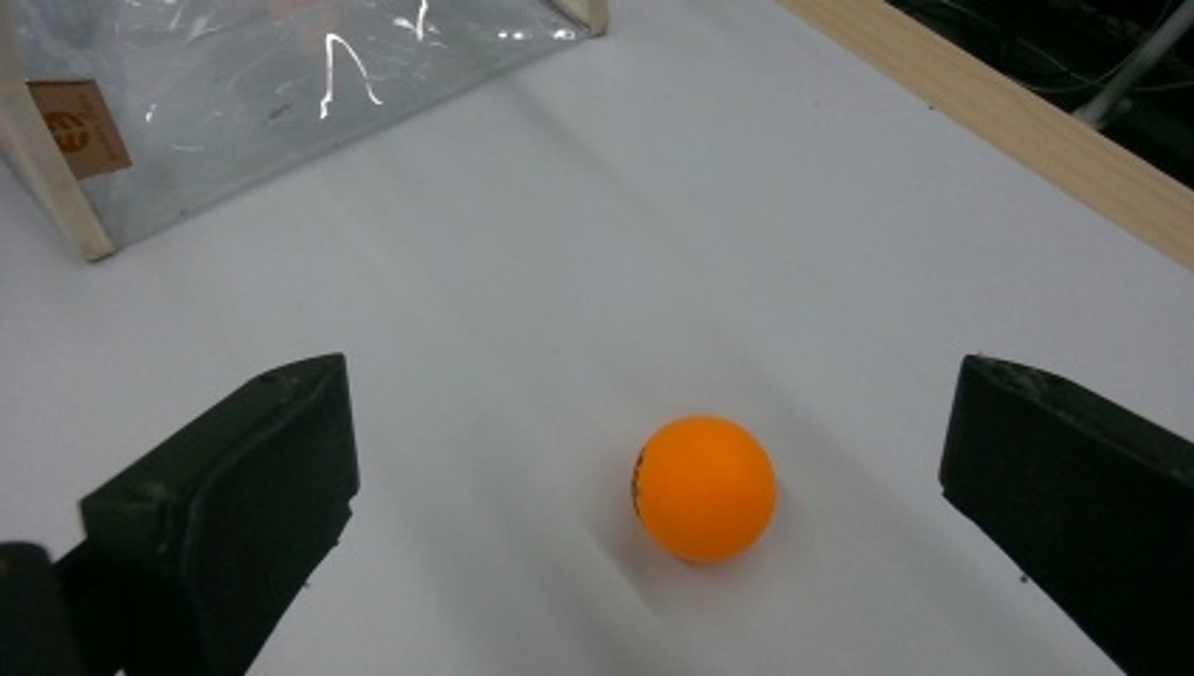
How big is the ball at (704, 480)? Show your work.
True span ≈ 3.8 cm
Edge pixels: (704, 415), (704, 561)
Apparent span = 561 - 415 = 146 px
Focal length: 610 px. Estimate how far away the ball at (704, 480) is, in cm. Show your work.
Distance = focal length * true span / apparent span = 610 * 3.8 / 146 = 15.9 cm
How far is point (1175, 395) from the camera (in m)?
0.225
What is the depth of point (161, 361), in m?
0.202
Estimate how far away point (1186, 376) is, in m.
0.230
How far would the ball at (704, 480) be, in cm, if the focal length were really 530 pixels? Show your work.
Distance = focal length * true span / apparent span = 530 * 3.8 / 146 = 13.8 cm
